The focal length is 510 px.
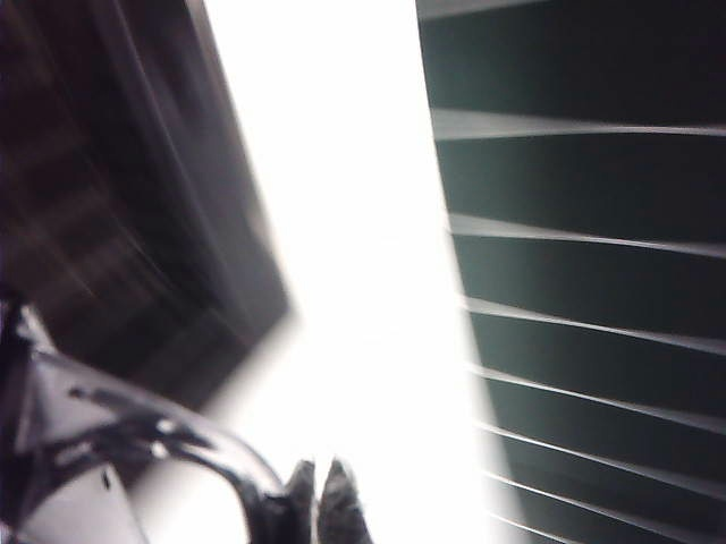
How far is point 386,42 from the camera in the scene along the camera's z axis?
334 mm

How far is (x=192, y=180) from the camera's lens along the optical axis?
257mm

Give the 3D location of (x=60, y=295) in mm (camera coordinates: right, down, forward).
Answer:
(-166, 13, 278)

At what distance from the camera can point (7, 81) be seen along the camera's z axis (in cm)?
23.8

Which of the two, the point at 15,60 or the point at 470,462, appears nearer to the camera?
the point at 15,60

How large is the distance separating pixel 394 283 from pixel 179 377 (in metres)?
0.22

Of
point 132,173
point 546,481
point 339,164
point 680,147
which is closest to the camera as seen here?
point 132,173

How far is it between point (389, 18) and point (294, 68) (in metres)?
0.07

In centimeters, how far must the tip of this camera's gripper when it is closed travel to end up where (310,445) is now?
29.2

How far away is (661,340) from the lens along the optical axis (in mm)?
371

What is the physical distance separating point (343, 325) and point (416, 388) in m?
0.16

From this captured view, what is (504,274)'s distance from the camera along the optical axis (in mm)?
405

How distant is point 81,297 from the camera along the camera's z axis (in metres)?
0.29

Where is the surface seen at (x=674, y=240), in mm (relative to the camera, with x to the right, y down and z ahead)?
(192, -19, 326)

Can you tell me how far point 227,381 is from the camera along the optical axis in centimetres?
29.9

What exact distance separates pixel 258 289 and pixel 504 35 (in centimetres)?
21.0

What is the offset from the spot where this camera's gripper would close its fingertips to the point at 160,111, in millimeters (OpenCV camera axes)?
(-87, -110, 142)

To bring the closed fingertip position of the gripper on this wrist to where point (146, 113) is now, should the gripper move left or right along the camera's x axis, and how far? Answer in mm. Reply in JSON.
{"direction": "left", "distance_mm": 93}

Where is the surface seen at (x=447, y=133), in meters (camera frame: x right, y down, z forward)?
(0.054, -0.096, 0.360)

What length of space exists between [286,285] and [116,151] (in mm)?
121

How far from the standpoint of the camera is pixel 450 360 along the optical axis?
47.3cm

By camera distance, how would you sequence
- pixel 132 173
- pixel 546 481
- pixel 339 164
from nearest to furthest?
pixel 132 173 → pixel 339 164 → pixel 546 481

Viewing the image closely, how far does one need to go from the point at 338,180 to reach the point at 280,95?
8.0 centimetres

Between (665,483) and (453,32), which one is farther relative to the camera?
(665,483)

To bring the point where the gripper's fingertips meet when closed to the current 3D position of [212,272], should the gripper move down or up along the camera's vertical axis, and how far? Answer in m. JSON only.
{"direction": "up", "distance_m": 0.036}

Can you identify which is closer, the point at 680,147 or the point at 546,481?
the point at 680,147

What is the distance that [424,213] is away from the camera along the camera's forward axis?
0.39 meters
